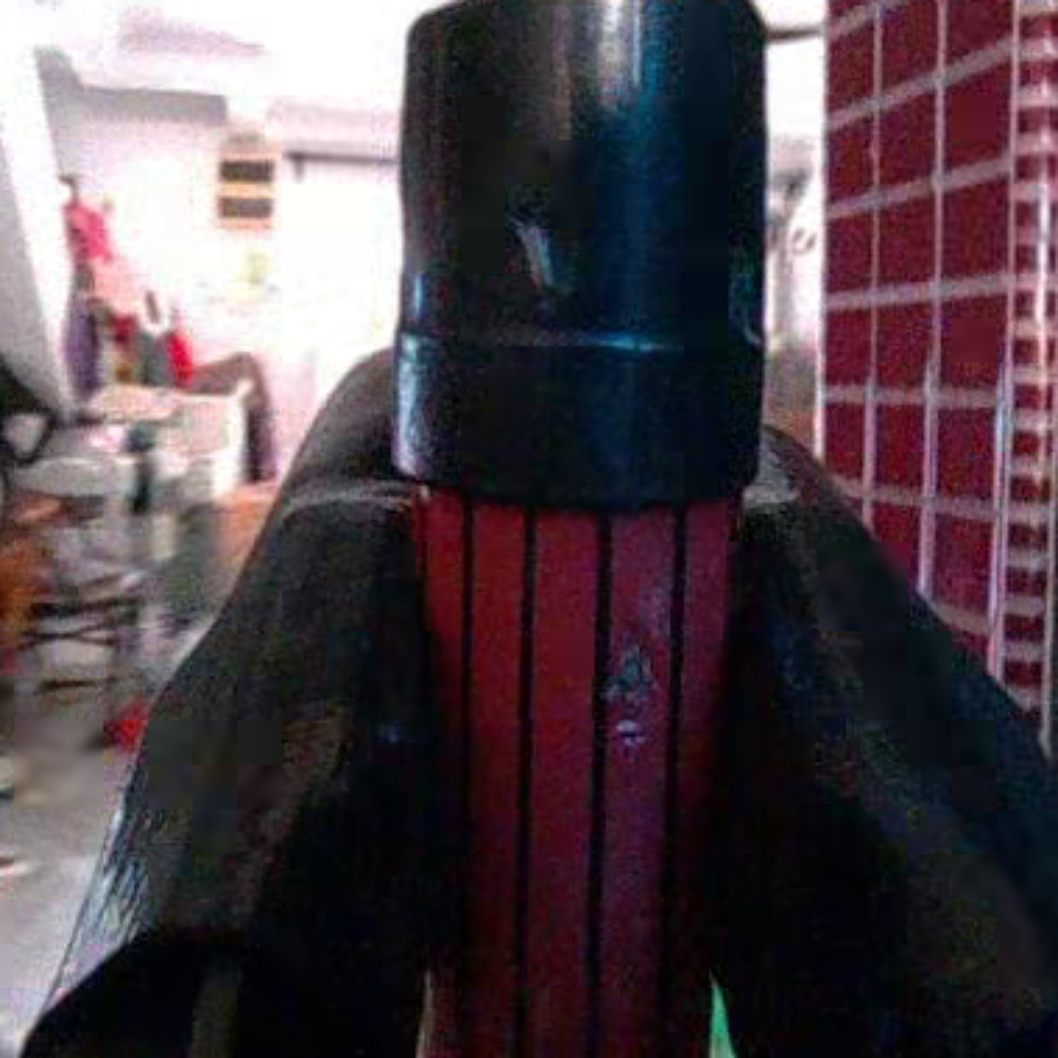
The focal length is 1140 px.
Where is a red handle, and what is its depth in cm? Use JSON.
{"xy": [582, 623], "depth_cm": 6.4}
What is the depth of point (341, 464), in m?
0.078
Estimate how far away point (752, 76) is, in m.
0.064
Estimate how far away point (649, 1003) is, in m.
0.069
